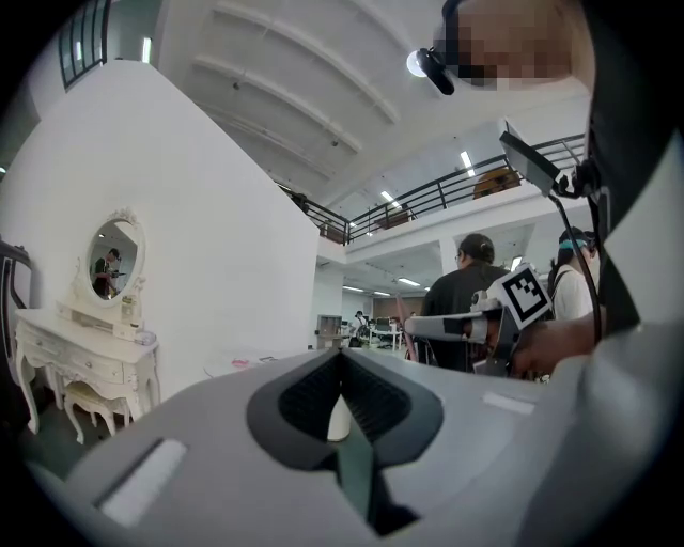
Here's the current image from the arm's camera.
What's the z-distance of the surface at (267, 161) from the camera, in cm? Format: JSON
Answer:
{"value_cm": 474.3}
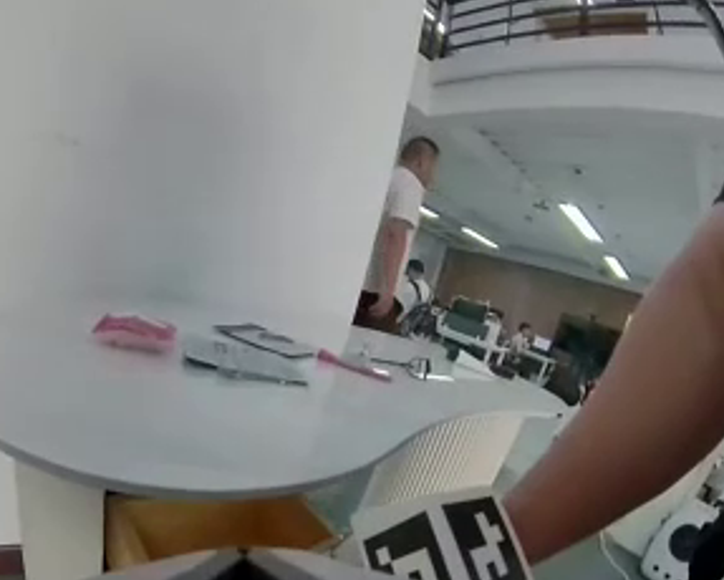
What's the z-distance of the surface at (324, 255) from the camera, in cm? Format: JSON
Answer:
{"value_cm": 97.2}
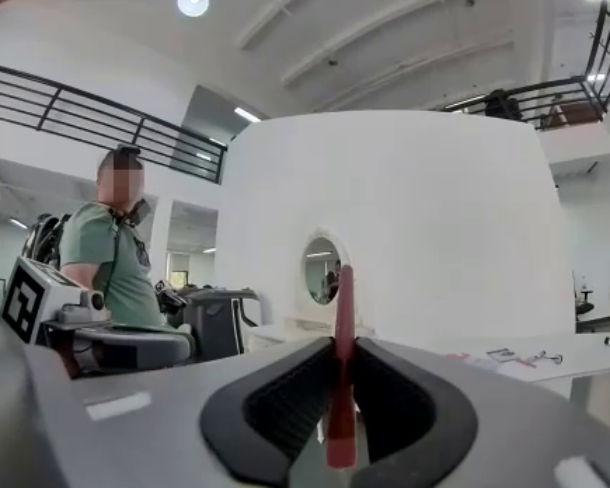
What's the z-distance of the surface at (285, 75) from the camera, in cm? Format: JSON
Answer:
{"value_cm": 481.2}
